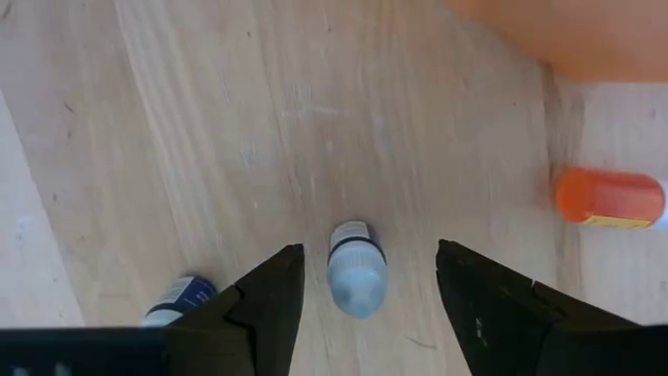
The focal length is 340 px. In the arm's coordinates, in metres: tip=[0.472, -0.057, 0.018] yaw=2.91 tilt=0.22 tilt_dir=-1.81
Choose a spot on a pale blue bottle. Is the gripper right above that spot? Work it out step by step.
Pale blue bottle: pixel (356, 268)
Spot straight below the gripper: (368, 250)
Offset right in the picture ≈ -0.005 m
Offset up in the picture ≈ -0.002 m
Picture right, in the arm's axes = (cos(yaw), sin(yaw)) = (cos(2.91), sin(2.91)) = (-0.973, 0.230)
Picture up, in the arm's axes = (-sin(yaw), cos(yaw)) = (-0.230, -0.973)
Move = offset right × picture right + offset up × picture up = -0.005 × (-0.973, 0.230) + (-0.002) × (-0.230, -0.973) = (0.005, 0.001) m
Target = tip + move = (0.472, -0.057) + (0.005, 0.001) = (0.477, -0.056) m
Distance to move = √(0.005² + 0.001²) = 0.005 m
Lined up (within 0.02 m)? 0.005 < 0.02, so yes
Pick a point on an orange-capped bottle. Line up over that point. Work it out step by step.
Orange-capped bottle: pixel (607, 198)
Spot straight below the gripper: (368, 250)
Offset right in the picture ≈ 0.084 m
Offset up in the picture ≈ 0.015 m
Picture right, in the arm's axes = (cos(yaw), sin(yaw)) = (cos(2.91), sin(2.91)) = (-0.973, 0.230)
Picture up, in the arm's axes = (-sin(yaw), cos(yaw)) = (-0.230, -0.973)
Move = offset right × picture right + offset up × picture up = 0.084 × (-0.973, 0.230) + 0.015 × (-0.230, -0.973) = (-0.085, 0.005) m
Target = tip + move = (0.472, -0.057) + (-0.085, 0.005) = (0.387, -0.052) m
Distance to move = √((-0.085)² + 0.005²) = 0.085 m
Lined up already (within 0.02 m)? 0.085 ≥ 0.02, so no
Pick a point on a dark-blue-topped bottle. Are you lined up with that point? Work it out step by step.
Dark-blue-topped bottle: pixel (180, 296)
Spot straight below the gripper: (368, 250)
Offset right in the picture ≈ -0.067 m
Offset up in the picture ≈ -0.020 m
Picture right, in the arm's axes = (cos(yaw), sin(yaw)) = (cos(2.91), sin(2.91)) = (-0.973, 0.230)
Picture up, in the arm's axes = (-sin(yaw), cos(yaw)) = (-0.230, -0.973)
Move = offset right × picture right + offset up × picture up = -0.067 × (-0.973, 0.230) + (-0.020) × (-0.230, -0.973) = (0.070, 0.004) m
Target = tip + move = (0.472, -0.057) + (0.070, 0.004) = (0.542, -0.053) m
Distance to move = √(0.070² + 0.004²) = 0.070 m
Lined up (within 0.02 m)? 0.070 ≥ 0.02, so no
